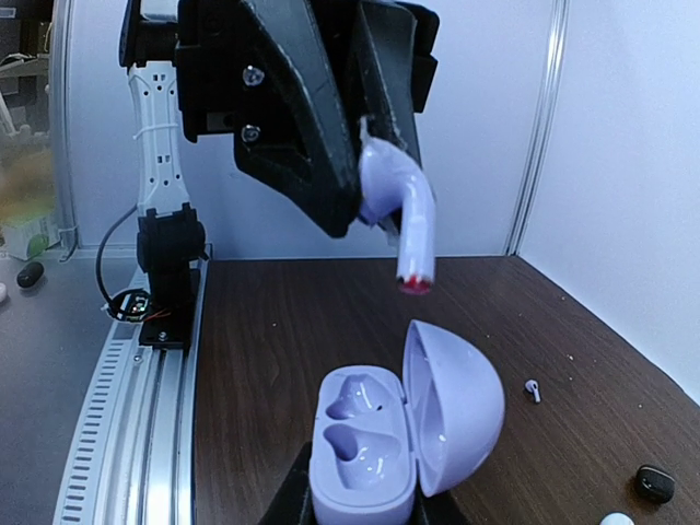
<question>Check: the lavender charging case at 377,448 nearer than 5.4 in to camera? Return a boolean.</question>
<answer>True</answer>
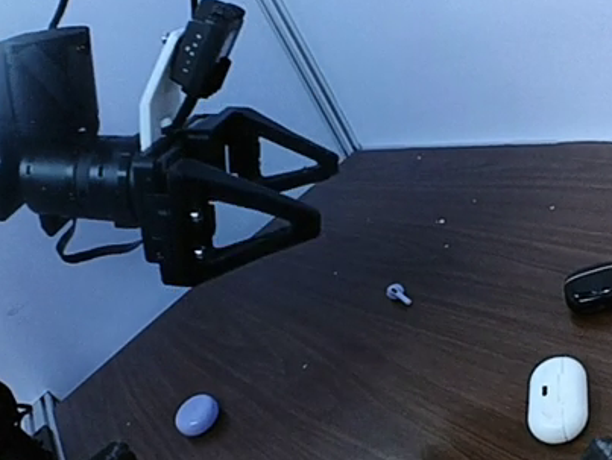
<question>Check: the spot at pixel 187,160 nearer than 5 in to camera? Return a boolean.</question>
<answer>False</answer>
